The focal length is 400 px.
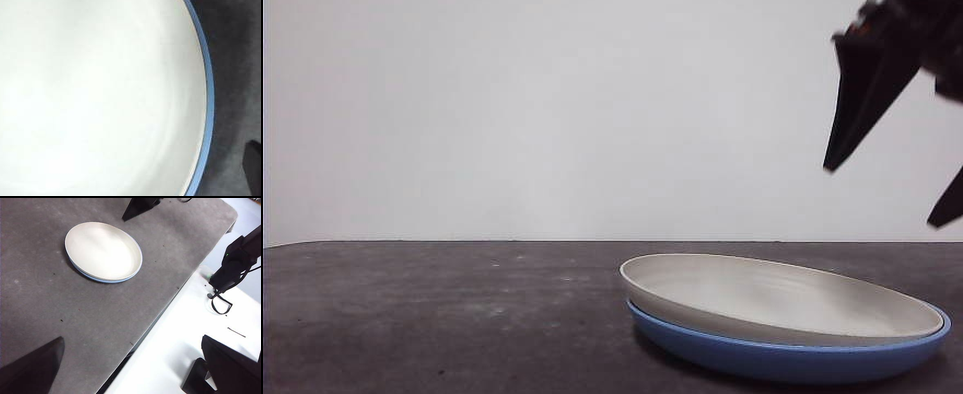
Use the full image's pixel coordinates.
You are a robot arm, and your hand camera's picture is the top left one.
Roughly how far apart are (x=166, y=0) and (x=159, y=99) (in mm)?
51

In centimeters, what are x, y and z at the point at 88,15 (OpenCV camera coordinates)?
(-2.3, -4.6, 22.0)

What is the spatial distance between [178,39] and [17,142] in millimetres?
114

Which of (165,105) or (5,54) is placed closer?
(165,105)

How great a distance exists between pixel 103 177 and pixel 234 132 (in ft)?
0.241

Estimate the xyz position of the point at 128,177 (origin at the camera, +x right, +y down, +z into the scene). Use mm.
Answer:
(-1, 42, 219)

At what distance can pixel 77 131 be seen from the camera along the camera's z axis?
0.745 ft

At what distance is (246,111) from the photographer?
0.203 m

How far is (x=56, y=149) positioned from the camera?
0.762 feet

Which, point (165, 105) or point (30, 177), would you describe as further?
point (30, 177)

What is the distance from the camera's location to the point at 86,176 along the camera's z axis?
0.746 ft

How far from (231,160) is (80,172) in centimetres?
8.1

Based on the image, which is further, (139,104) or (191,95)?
(139,104)

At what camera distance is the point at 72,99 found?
22.7 cm

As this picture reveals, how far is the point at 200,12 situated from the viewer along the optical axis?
207 mm

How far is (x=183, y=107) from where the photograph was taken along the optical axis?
0.200 meters

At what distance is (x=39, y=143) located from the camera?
0.771 feet
